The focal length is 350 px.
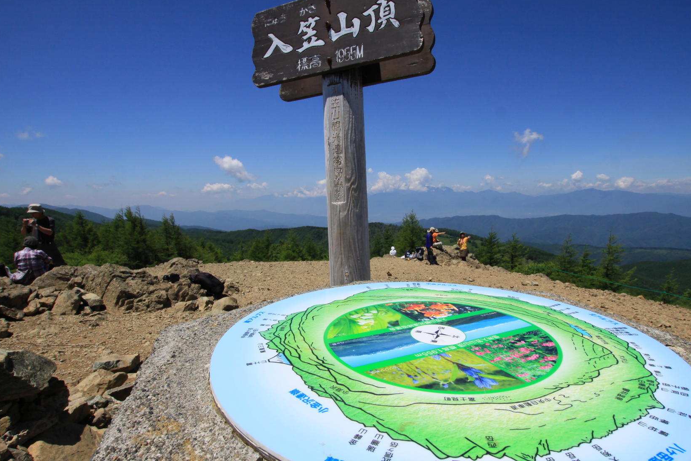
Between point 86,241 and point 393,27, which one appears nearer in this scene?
point 393,27

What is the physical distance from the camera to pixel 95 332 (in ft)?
15.6

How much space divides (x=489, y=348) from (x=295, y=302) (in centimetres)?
193

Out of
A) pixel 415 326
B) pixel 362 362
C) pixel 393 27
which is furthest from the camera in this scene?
pixel 393 27

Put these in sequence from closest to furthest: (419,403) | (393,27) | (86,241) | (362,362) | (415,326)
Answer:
(419,403)
(362,362)
(415,326)
(393,27)
(86,241)

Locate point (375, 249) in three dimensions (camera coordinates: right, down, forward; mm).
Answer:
(3889, 2423, 42898)

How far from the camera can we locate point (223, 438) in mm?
1787

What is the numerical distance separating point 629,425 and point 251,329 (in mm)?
2478

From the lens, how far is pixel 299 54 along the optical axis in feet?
14.8

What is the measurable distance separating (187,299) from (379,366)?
498 cm

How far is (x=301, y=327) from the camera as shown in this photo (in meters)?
2.83

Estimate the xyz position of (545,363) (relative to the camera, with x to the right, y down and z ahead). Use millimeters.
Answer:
(1296, 856, 2129)

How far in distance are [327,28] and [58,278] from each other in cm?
603

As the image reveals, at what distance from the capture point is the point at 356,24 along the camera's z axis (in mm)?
4170

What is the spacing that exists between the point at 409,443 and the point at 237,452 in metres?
0.82

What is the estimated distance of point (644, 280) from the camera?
7001 cm

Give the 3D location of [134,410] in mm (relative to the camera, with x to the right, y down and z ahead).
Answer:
(-1221, 1060, 2114)

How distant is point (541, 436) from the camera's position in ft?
4.91

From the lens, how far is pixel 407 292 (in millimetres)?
3812

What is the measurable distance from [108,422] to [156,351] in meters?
0.65

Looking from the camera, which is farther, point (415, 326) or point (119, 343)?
point (119, 343)

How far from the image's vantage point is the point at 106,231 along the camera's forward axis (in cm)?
3372

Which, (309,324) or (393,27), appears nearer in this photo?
(309,324)
